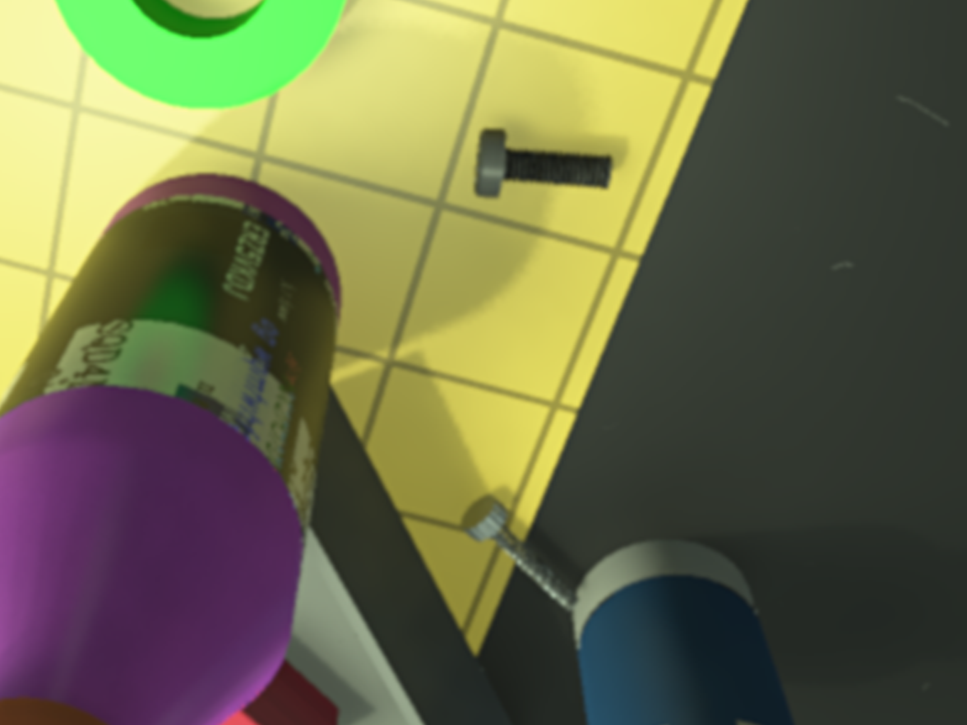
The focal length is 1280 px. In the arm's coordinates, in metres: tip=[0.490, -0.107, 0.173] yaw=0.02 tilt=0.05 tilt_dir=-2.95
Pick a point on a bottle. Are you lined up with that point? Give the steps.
Bottle: at (122, 546)
Spot straight below the gripper: (408, 4)
Gap right in the picture ~ -0.037 m
Gap up in the picture ~ -0.047 m
Picture right, in the arm's axes = (cos(yaw), sin(yaw)) = (cos(0.02), sin(0.02)) = (1.000, 0.020)
Picture up, in the arm's axes = (-sin(yaw), cos(yaw)) = (-0.020, 1.000)
Move = gap right * picture right + gap up * picture up = -0.037 * (1.000, 0.020) + (-0.047) * (-0.020, 1.000) = (-0.036, -0.048) m
Target = tip + move = (0.490, -0.107) + (-0.036, -0.048) = (0.454, -0.155) m
Distance to move = sqrt((-0.036)**2 + (-0.048)**2) = 0.060 m
Lined up (within 0.02 m)? 0.060 >= 0.02, so no
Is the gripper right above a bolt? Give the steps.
Bolt: at (534, 166)
Spot straight below the gripper: (408, 4)
Gap right in the picture ~ 0.028 m
Gap up in the picture ~ -0.032 m
Picture right, in the arm's axes = (cos(yaw), sin(yaw)) = (cos(0.02), sin(0.02)) = (1.000, 0.020)
Picture up, in the arm's axes = (-sin(yaw), cos(yaw)) = (-0.020, 1.000)
Move = gap right * picture right + gap up * picture up = 0.028 * (1.000, 0.020) + (-0.032) * (-0.020, 1.000) = (0.029, -0.031) m
Target = tip + move = (0.490, -0.107) + (0.029, -0.031) = (0.519, -0.138) m
Distance to move = sqrt(0.029**2 + (-0.031)**2) = 0.042 m
Lined up (within 0.02 m)? 0.042 >= 0.02, so no
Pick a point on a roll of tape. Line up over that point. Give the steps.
Roll of tape: at (139, 13)
Spot straight below the gripper: (408, 4)
Gap right in the picture ~ -0.054 m
Gap up in the picture ~ 0.002 m
Picture right, in the arm's axes = (cos(yaw), sin(yaw)) = (cos(0.02), sin(0.02)) = (1.000, 0.020)
Picture up, in the arm's axes = (-sin(yaw), cos(yaw)) = (-0.020, 1.000)
Move = gap right * picture right + gap up * picture up = -0.054 * (1.000, 0.020) + 0.002 * (-0.020, 1.000) = (-0.054, 0.001) m
Target = tip + move = (0.490, -0.107) + (-0.054, 0.001) = (0.436, -0.106) m
Distance to move = sqrt((-0.054)**2 + 0.001**2) = 0.054 m
Lined up to begin with (within 0.02 m)? 0.054 >= 0.02, so no
